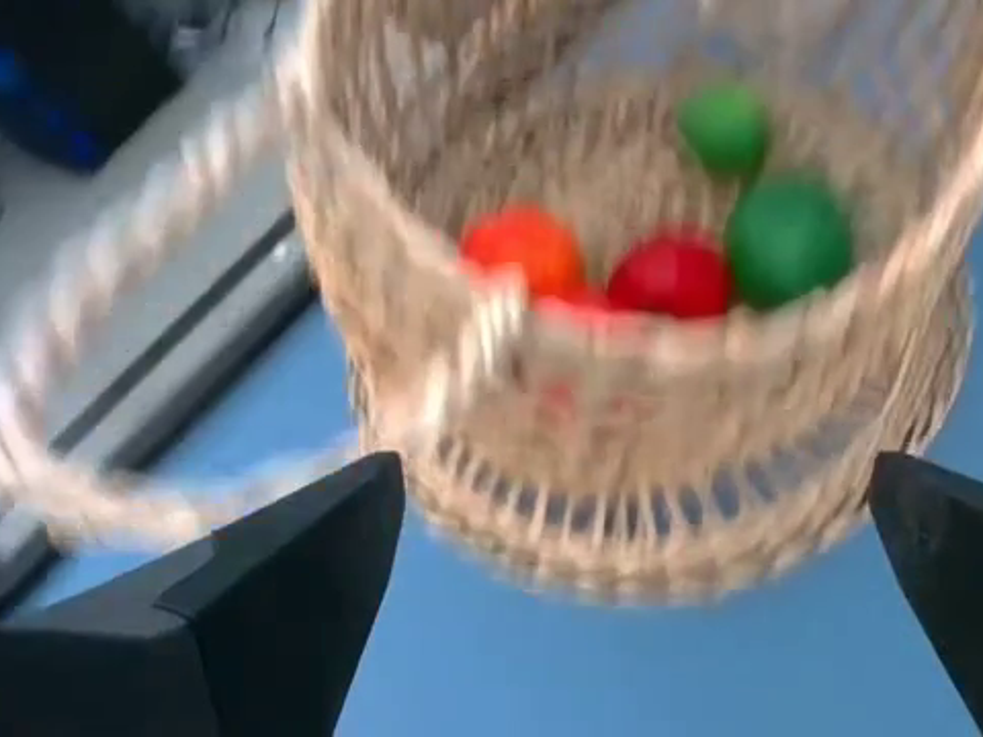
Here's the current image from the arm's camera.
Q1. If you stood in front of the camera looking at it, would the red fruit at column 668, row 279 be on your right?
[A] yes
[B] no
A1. B

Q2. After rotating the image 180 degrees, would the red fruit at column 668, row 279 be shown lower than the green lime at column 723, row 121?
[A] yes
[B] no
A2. B

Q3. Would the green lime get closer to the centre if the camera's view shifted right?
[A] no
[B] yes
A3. B

